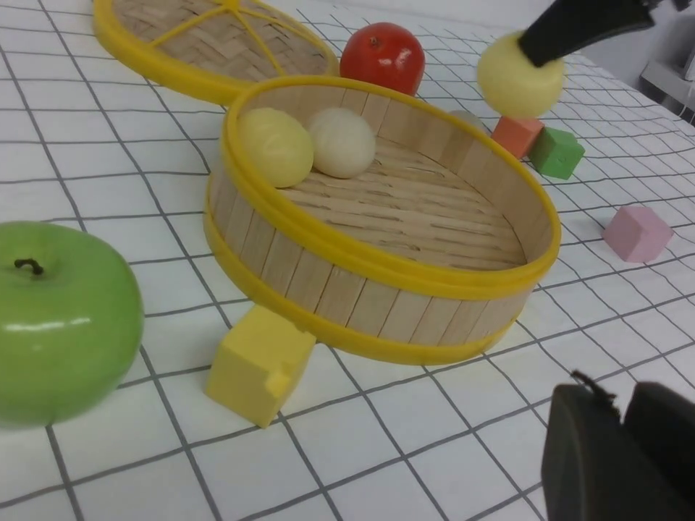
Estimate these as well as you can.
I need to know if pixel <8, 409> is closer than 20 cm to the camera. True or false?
false
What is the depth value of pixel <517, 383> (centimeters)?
roughly 37.7 cm
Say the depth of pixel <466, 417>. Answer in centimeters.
roughly 34.4 cm
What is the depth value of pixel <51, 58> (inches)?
roughly 19.2 in
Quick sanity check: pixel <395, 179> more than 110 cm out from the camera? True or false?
false
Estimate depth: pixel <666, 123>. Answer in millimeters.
roughly 910 mm
